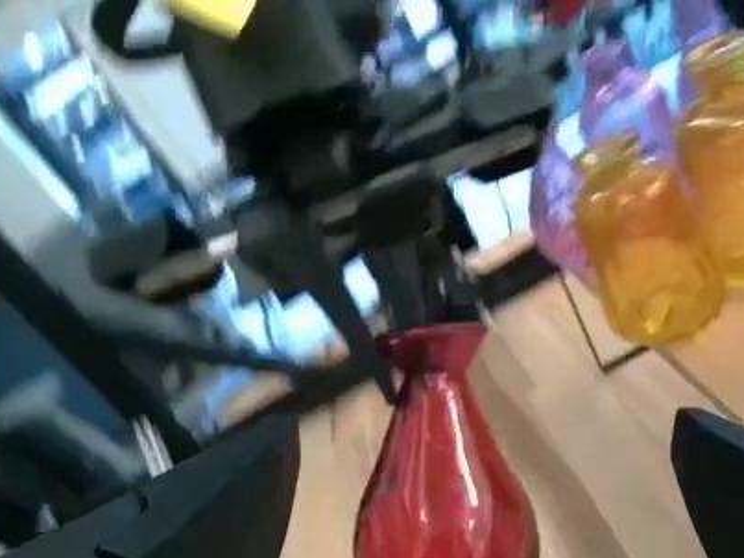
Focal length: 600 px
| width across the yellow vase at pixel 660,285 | 54 mm. |
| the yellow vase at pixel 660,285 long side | 110 mm. |
